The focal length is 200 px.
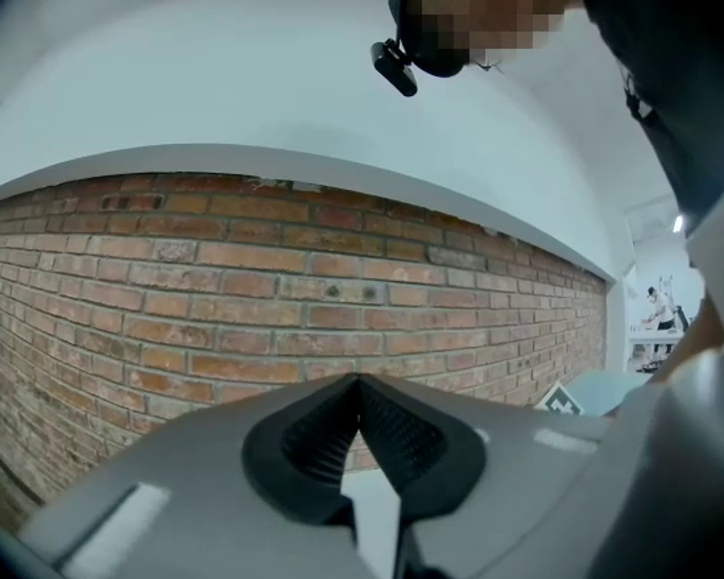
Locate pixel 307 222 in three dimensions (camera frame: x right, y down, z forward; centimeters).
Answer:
(-12.2, -15.1, 42.2)

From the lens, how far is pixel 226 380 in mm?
339

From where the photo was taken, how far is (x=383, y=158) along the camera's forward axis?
33.5 centimetres

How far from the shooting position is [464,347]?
0.524 metres

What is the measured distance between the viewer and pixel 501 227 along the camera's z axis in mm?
534

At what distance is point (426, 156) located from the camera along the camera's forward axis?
372 mm

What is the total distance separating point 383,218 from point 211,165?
40.4 cm

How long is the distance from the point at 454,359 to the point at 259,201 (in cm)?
63.6

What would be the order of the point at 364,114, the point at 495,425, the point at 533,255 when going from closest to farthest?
the point at 495,425, the point at 364,114, the point at 533,255

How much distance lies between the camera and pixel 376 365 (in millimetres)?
439

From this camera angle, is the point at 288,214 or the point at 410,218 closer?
the point at 288,214

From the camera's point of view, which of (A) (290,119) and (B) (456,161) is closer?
(A) (290,119)

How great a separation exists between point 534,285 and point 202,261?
1104 mm

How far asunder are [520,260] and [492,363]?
41.5 cm

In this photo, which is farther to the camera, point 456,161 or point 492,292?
point 492,292

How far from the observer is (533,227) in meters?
0.498

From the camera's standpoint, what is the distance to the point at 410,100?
385 millimetres

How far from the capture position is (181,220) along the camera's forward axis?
333mm

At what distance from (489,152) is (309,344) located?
28.72 inches

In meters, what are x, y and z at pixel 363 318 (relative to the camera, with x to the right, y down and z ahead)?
(0.003, 0.065, 0.442)

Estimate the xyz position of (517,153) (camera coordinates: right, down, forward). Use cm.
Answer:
(58.4, -50.0, 53.4)

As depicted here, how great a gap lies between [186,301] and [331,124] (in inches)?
18.04

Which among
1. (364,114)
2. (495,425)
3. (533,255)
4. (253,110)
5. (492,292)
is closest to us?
(495,425)
